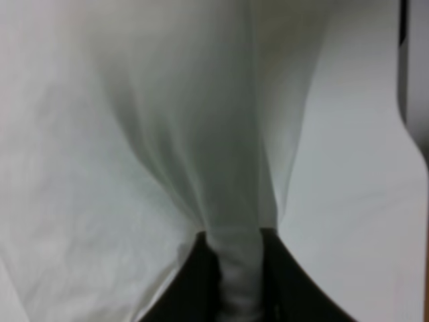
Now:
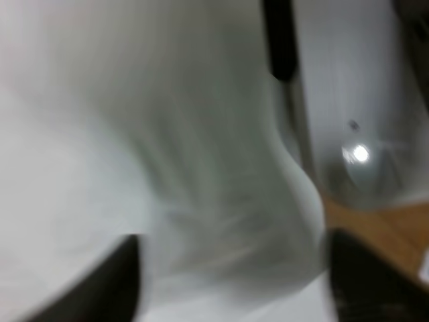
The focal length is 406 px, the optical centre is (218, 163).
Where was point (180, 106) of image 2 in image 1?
[323, 76]
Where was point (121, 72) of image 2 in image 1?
[274, 38]
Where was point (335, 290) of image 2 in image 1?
on the gripper
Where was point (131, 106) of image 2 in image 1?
[278, 73]
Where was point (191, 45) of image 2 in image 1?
[343, 16]
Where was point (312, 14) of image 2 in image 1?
out of view
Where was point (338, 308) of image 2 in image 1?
on the gripper
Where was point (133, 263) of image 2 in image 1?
on the gripper
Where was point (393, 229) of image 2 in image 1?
out of view
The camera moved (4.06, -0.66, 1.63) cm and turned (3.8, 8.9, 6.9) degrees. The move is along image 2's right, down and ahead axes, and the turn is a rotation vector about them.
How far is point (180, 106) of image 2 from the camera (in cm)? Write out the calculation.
In image 1: (323, 76)
Lens distortion: small
With the camera's turn undone = (323, 76) rotated by (-3.8, -8.9, -6.9) degrees = (248, 98)
Disparity in x = 248 - 180 = 68 px
Pixels from centre = 248 - 218 = 30 px
Depth = (focal length * move right - pixels from centre * move ahead) / disparity = (406 * 4.06 - 30 * 1.63) / 68 = (1648.36 - 48.9) / 68 = 1599.46 / 68 = 23.5 cm
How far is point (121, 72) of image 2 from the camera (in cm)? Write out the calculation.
In image 1: (274, 38)
Lens distortion: small
With the camera's turn undone = (274, 38) rotated by (-3.8, -8.9, -6.9) degrees = (197, 66)
Disparity in x = 197 - 121 = 76 px
Pixels from centre = 197 - 218 = -21 px
Depth = (focal length * move right - pixels from centre * move ahead) / disparity = (406 * 4.06 - (-21) * 1.63) / 76 = (1648.36 - (-34.23)) / 76 = 1682.59 / 76 = 22.1 cm
